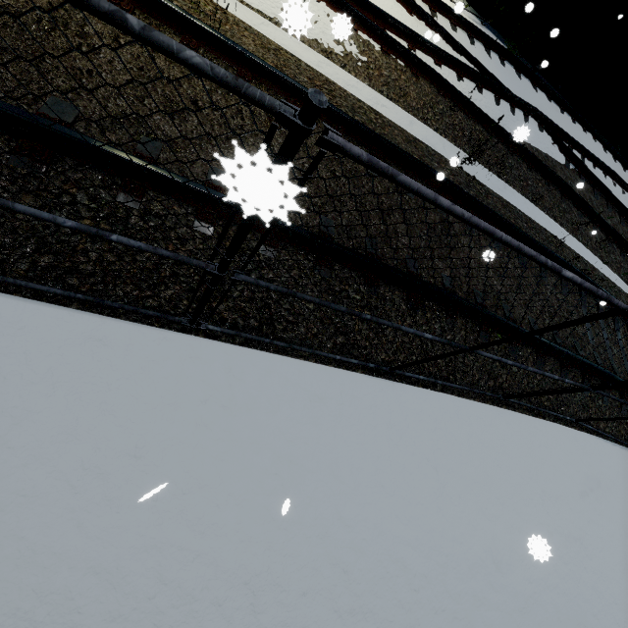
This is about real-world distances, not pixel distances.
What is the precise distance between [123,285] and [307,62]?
4461 mm

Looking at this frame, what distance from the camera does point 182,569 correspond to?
6.89 feet

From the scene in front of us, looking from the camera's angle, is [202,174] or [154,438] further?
[202,174]

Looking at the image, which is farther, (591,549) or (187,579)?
(591,549)

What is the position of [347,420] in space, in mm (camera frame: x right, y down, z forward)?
(333, 1048, 3092)

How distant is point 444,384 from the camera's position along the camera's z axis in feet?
12.6

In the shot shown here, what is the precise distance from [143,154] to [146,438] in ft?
7.74

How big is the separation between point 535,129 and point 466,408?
8.69 meters

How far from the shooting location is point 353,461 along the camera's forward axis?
2.98 metres

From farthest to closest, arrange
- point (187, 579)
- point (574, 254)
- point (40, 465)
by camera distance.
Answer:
point (574, 254) → point (187, 579) → point (40, 465)

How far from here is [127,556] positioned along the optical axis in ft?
6.52

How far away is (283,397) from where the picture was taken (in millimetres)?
2844

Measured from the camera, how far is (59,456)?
6.54 ft

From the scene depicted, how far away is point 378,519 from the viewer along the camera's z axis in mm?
2896

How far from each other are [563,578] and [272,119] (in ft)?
21.8

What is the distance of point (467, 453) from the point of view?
3727mm

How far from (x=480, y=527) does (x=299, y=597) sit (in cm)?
222

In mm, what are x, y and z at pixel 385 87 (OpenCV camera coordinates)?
(1251, -3979, 5523)

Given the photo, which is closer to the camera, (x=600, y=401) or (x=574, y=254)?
(x=600, y=401)

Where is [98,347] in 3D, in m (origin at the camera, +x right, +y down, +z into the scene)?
(-1.56, 0.25, 2.28)

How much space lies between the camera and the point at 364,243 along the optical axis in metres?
3.84

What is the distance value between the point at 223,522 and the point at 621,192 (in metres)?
16.1

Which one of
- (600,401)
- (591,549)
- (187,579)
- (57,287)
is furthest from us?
(600,401)
